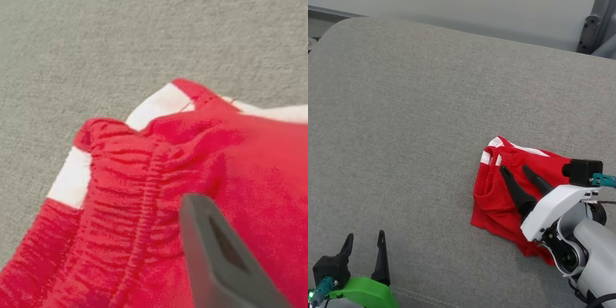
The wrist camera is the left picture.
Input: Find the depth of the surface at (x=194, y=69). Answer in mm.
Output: 207 millimeters
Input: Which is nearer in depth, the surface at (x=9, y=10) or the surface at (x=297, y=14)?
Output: the surface at (x=297, y=14)
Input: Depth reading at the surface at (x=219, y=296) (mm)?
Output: 85 millimeters
